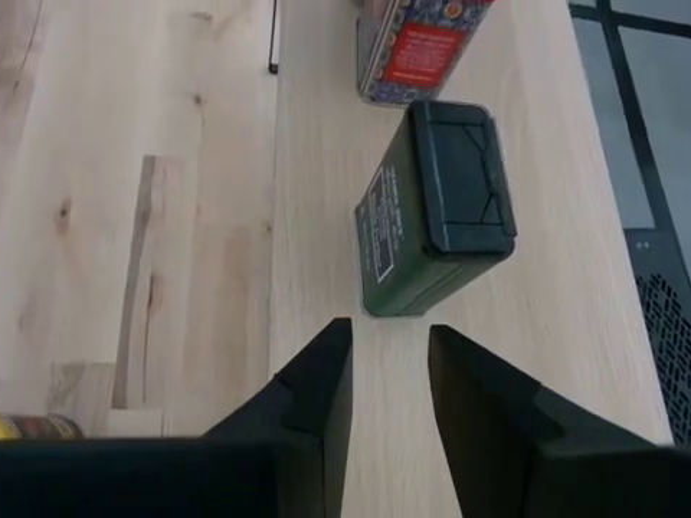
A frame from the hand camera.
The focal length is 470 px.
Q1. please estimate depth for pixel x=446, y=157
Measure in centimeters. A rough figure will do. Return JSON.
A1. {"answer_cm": 15}

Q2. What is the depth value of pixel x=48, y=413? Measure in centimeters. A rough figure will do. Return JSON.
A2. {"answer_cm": 30}

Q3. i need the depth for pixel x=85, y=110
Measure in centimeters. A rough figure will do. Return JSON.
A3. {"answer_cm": 38}

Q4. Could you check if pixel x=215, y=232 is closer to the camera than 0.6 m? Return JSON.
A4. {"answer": true}

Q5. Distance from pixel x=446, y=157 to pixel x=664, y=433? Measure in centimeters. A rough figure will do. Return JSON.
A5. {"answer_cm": 18}

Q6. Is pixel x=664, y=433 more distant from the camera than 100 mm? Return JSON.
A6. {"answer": true}

